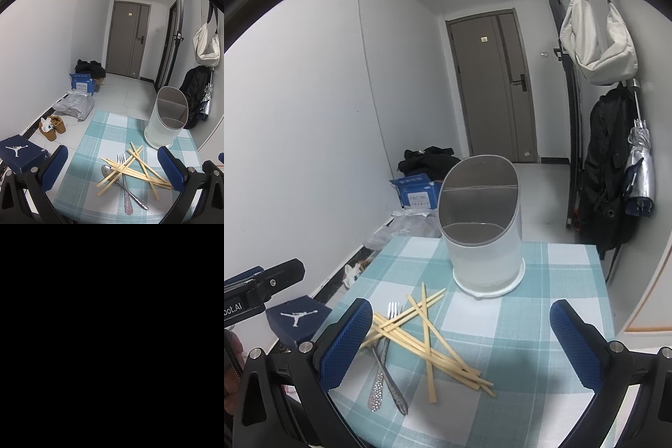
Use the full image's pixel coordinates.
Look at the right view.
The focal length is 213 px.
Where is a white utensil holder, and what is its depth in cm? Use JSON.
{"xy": [485, 235], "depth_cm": 25.4}
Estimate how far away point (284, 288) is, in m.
0.109
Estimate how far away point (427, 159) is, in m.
1.240
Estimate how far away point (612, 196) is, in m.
0.417
